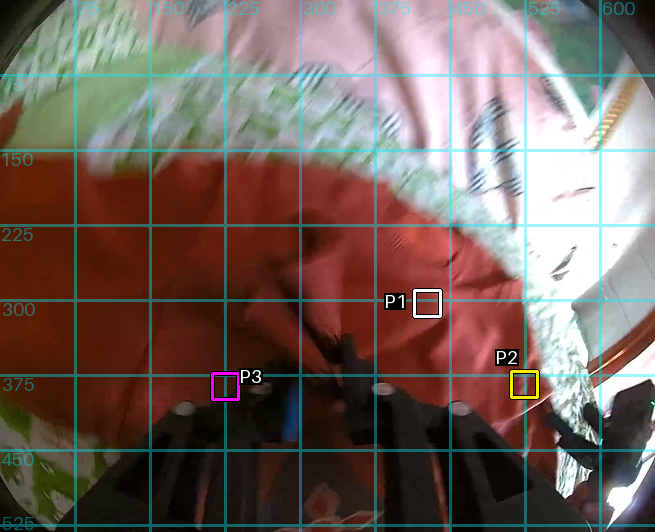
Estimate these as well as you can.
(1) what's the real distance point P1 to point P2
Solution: distance from point P1 to point P2 is roughly 0.183 m
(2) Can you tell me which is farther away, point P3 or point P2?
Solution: In terms of distance to the camera, between point P3 and point P2 the larger belongs to point P2.
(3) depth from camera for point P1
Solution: The camera is separated from point P1 by 0.214 m.
